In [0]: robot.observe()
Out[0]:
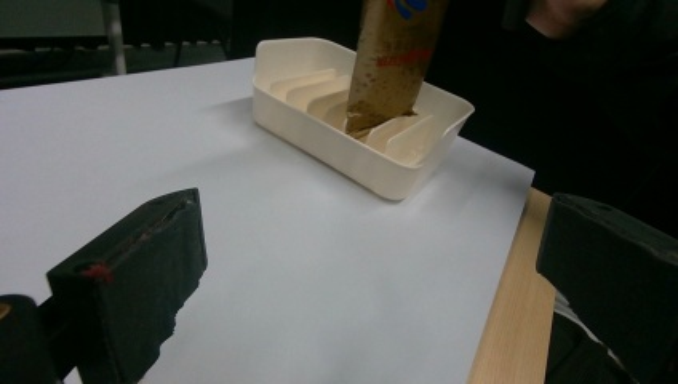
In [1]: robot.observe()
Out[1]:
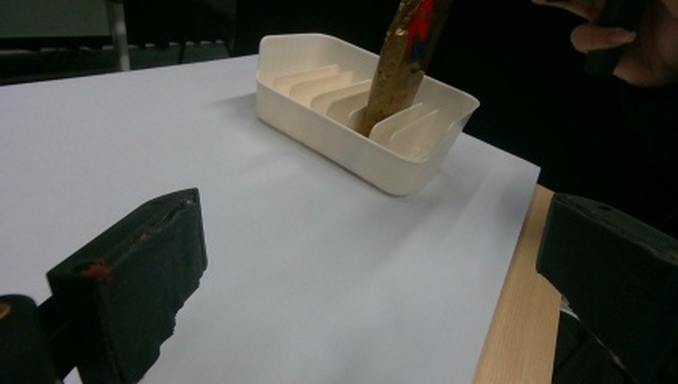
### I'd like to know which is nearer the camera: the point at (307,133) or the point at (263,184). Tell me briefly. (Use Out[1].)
The point at (263,184) is the nearer one.

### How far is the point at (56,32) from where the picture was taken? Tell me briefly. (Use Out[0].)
I'd say 139.2cm.

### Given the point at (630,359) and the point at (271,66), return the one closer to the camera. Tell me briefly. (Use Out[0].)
The point at (630,359), I think.

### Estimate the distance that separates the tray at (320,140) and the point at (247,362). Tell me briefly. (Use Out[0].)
Roughly 23.3cm.

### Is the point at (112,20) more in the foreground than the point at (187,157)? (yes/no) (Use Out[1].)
No

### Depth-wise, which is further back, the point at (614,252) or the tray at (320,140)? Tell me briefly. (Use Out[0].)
The tray at (320,140) is deeper.

